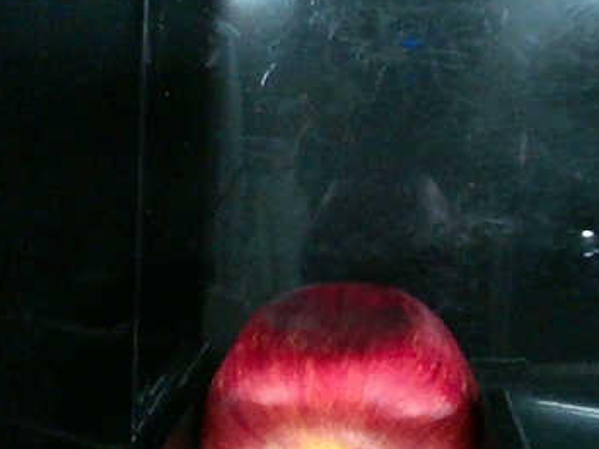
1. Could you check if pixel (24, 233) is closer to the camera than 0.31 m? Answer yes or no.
Yes.
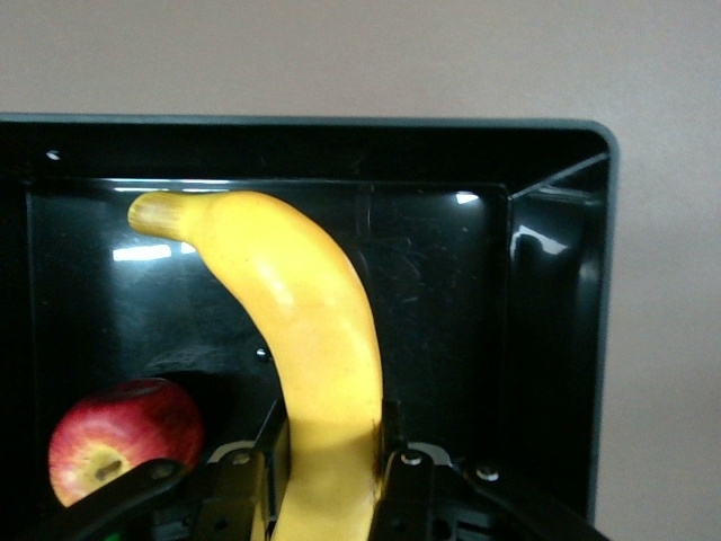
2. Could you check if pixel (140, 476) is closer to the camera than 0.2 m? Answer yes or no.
Yes.
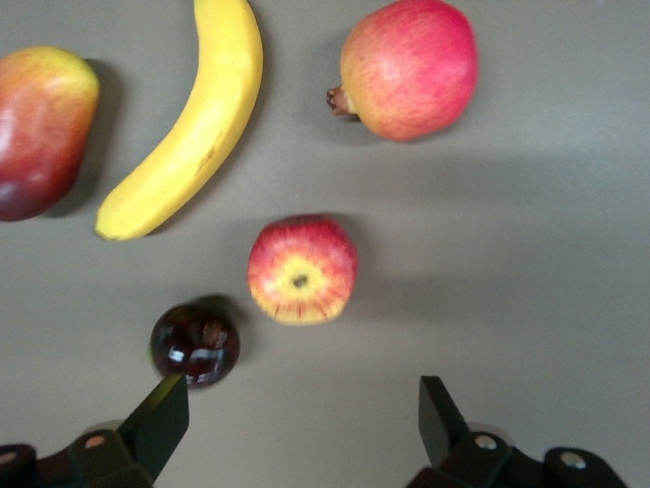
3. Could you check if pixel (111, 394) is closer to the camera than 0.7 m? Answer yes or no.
Yes.
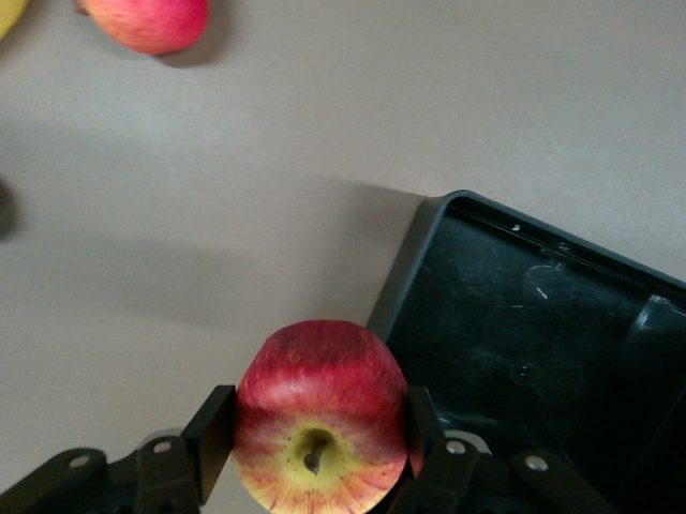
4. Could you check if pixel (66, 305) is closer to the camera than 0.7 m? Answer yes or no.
Yes.
